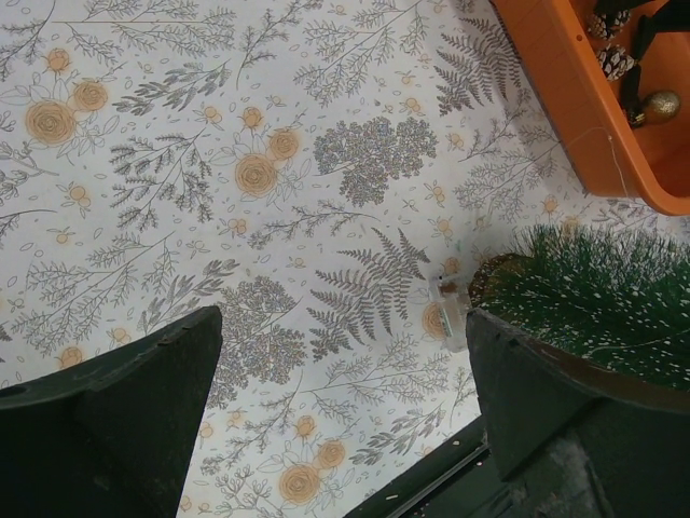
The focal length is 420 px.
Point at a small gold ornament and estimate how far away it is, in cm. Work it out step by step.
Location: (660, 105)
Edge pixels: (661, 91), (661, 122)
Size in the image = 122 − 91 = 31 px
Physical size ≈ 3.3 cm
Depth = focal length × physical size / size in the image = 420 × 3.3 / 31 = 44.7 cm
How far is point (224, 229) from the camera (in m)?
0.398
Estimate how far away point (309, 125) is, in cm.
41.6
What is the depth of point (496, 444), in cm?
11.8
